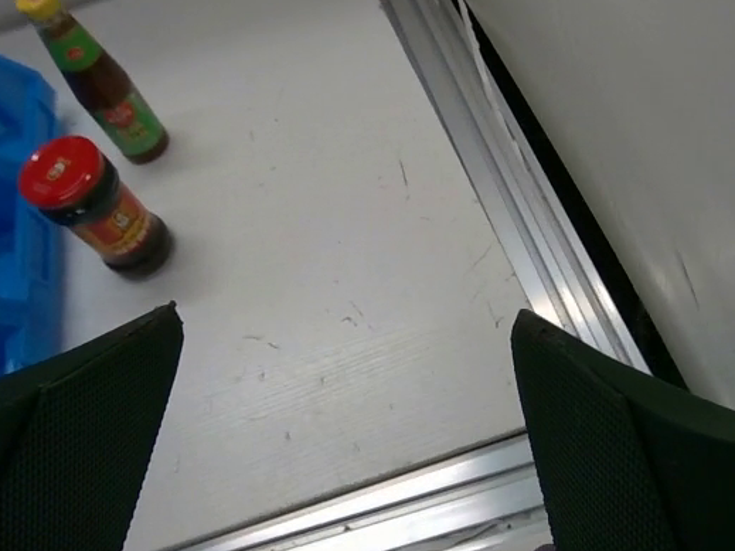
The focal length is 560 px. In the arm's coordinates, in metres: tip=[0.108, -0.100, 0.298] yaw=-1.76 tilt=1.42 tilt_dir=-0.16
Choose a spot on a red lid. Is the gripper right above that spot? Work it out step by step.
Red lid: pixel (63, 170)
Where the gripper would land: (440, 488)
Gap right in the picture ~ -0.261 m
Gap up in the picture ~ 0.211 m
Picture right, in the arm's axes = (cos(yaw), sin(yaw)) = (cos(-1.76), sin(-1.76)) = (-0.188, -0.982)
Picture up, in the arm's axes = (-sin(yaw), cos(yaw)) = (0.982, -0.188)
Move = gap right * picture right + gap up * picture up = -0.261 * (-0.188, -0.982) + 0.211 * (0.982, -0.188) = (0.256, 0.217) m
Goal = tip + move = (0.108, -0.100) + (0.256, 0.217) = (0.364, 0.117) m
Length of the move = sqrt(0.256**2 + 0.217**2) = 0.336 m
Lined up (within 0.02 m)? 0.336 >= 0.02, so no
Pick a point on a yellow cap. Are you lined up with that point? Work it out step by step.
Yellow cap: pixel (37, 0)
Where the gripper would land: (440, 488)
Gap right in the picture ~ -0.281 m
Gap up in the picture ~ 0.339 m
Picture right, in the arm's axes = (cos(yaw), sin(yaw)) = (cos(-1.76), sin(-1.76)) = (-0.188, -0.982)
Picture up, in the arm's axes = (-sin(yaw), cos(yaw)) = (0.982, -0.188)
Move = gap right * picture right + gap up * picture up = -0.281 * (-0.188, -0.982) + 0.339 * (0.982, -0.188) = (0.386, 0.212) m
Goal = tip + move = (0.108, -0.100) + (0.386, 0.212) = (0.494, 0.112) m
Length of the move = sqrt(0.386**2 + 0.212**2) = 0.440 m
Lined up (within 0.02 m)? 0.440 >= 0.02, so no
